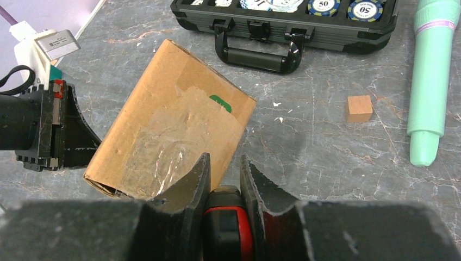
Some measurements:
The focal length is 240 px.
Edge to edge, the small wooden cube @ (359, 108) spans 2.8 centimetres.
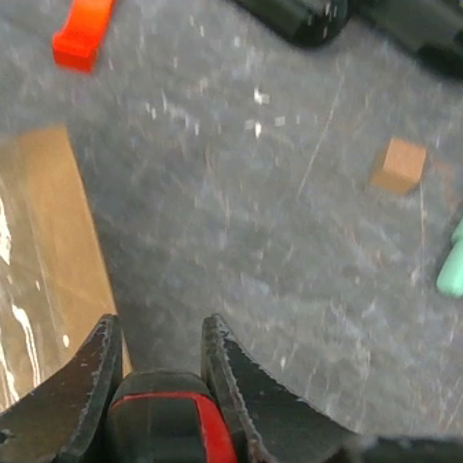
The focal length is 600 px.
Edge to edge, the small brown cube @ (399, 165) spans 2.8 centimetres.
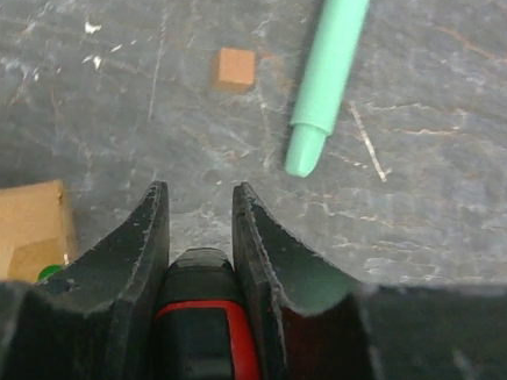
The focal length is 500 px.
Edge to edge, the small tan block @ (234, 70) spans 3.1 centimetres.
